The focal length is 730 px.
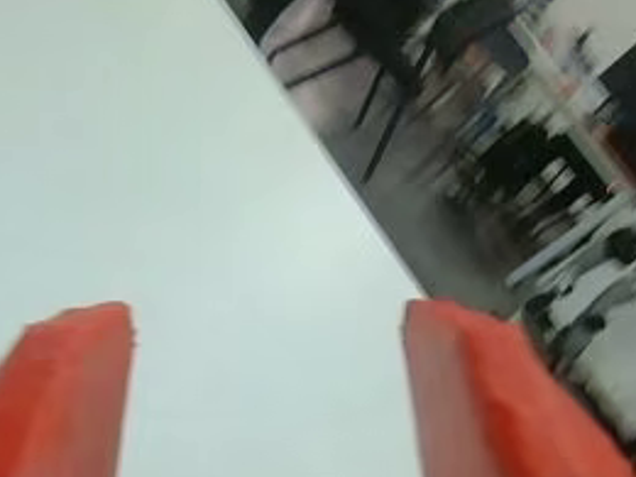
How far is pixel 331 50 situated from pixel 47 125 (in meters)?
2.938

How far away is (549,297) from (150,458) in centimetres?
320.0

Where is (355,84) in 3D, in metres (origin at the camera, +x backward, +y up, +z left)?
(-3.709, 0.712, -0.172)

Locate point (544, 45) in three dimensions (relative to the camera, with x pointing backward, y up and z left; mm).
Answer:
(-4554, 1062, -1273)

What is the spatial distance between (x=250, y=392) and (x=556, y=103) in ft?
12.876

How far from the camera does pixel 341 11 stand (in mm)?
3008

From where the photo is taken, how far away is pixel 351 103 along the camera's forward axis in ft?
11.748

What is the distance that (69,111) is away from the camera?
41.8 centimetres

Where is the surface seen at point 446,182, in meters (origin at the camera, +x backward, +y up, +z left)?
(-4.092, 0.282, -0.678)

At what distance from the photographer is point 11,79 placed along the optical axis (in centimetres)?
39.7

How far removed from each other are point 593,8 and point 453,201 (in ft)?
4.582

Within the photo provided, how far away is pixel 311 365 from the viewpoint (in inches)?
16.58

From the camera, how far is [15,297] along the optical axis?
290 mm

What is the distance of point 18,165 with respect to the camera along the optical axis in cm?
35.0

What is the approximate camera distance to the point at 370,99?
3.676 meters

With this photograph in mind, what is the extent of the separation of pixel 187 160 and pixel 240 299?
114mm

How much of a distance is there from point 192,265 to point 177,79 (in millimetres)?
202

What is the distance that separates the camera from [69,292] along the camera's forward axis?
315mm
